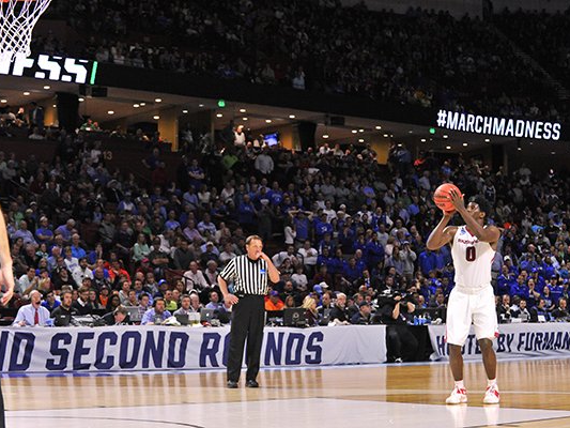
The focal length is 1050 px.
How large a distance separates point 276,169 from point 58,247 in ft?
42.7

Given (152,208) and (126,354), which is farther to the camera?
(152,208)

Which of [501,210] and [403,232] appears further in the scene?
[501,210]

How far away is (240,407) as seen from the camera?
1051 cm

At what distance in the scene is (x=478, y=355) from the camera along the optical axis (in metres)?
23.8

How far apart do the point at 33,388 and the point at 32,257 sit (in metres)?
8.70

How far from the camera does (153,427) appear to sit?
8.33 m

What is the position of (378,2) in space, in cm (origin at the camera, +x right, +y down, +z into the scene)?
(435, -988, 4911)

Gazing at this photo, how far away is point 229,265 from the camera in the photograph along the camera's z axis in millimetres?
14775

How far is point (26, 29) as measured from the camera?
14837 millimetres

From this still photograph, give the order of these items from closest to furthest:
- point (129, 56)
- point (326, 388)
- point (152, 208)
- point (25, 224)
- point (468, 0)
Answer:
point (326, 388) < point (25, 224) < point (152, 208) < point (129, 56) < point (468, 0)

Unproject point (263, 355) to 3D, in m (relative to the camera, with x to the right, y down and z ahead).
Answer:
(-0.39, 2.61, 19.33)

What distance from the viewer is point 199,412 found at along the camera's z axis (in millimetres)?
9877

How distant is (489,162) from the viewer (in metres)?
47.1

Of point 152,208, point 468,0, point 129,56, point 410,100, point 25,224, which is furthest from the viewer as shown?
point 468,0

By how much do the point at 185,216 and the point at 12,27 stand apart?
1381 centimetres

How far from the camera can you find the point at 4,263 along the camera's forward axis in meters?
5.50

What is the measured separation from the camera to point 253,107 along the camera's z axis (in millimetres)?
37472

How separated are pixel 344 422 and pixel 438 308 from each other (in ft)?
48.6

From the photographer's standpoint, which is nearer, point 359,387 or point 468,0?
point 359,387

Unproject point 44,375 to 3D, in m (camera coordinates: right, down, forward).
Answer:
(-3.83, 2.56, 16.71)

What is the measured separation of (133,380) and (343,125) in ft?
88.3

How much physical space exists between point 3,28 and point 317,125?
27357 mm
